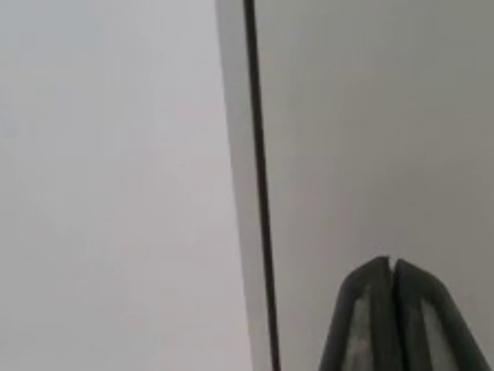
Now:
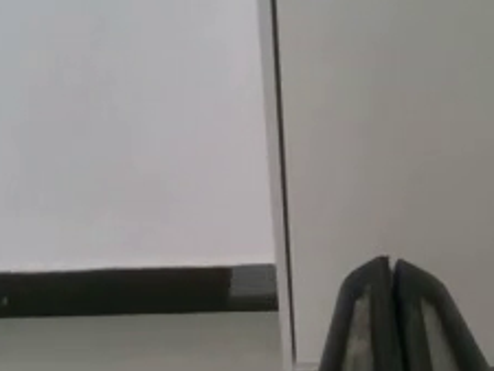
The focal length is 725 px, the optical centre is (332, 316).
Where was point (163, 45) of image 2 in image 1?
[110, 152]
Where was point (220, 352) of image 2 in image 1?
out of view
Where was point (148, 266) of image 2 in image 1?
out of view
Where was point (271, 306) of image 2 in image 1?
out of view
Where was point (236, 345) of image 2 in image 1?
out of view
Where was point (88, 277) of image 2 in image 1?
out of view
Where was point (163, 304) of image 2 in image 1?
out of view
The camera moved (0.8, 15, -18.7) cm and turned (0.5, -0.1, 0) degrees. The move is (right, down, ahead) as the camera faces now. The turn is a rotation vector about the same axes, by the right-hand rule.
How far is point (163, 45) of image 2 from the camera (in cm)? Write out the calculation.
Same point in image 1: (110, 152)
Lens distortion: small
With the camera's turn undone = (110, 152) rotated by (-0.5, 0.1, 0) degrees = (112, 159)
Shift in y = 159 - 45 = 114 px
Pixels from centre = 159 - 316 = -157 px
Depth = (focal length × move down - pixels from centre × move ahead) / shift = (725 × 15 - (-157) × (-18.7)) / 114 = (10875 - 2935.9) / 114 = 7939.1 / 114 = 69.6 cm
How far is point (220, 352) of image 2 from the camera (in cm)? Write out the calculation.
Same point in image 1: out of view, so can't triangulate
Estimated depth ≈ 82.8 cm
